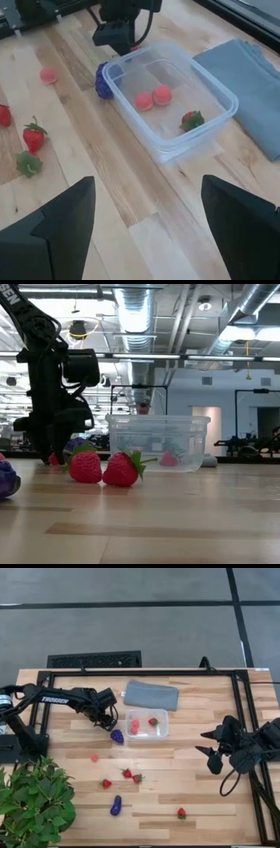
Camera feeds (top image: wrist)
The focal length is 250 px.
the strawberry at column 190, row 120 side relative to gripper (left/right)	right
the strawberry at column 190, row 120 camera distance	36 cm
